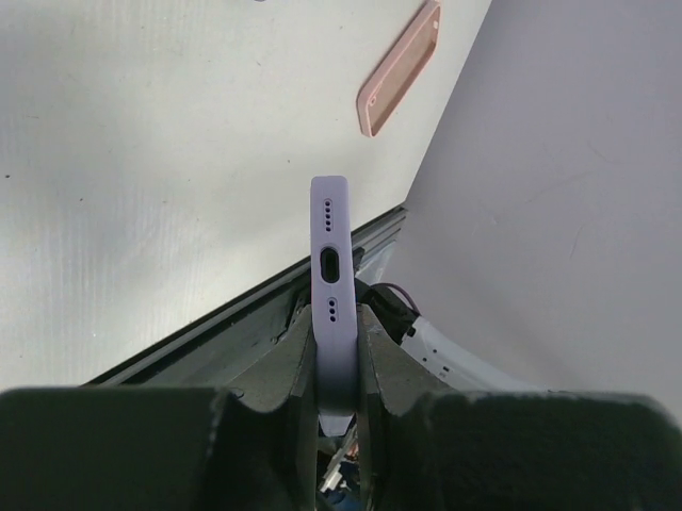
Q: Give the depth of the point at (382, 277) relative to the camera. Round it.
A: 95 centimeters.
Q: how much further back is the point at (539, 362) compared to the point at (271, 315)
Round it.
A: 33 centimeters.
Q: distance camera the point at (425, 372)
Round it.
A: 9 centimeters.
Q: Where along the depth axis is the point at (192, 162), counting from the camera? Round it.
A: 27 centimeters.
Q: Estimate, in the real 3D scene, the distance from the point at (271, 315) to the point at (375, 138). Round it.
A: 25 centimeters.
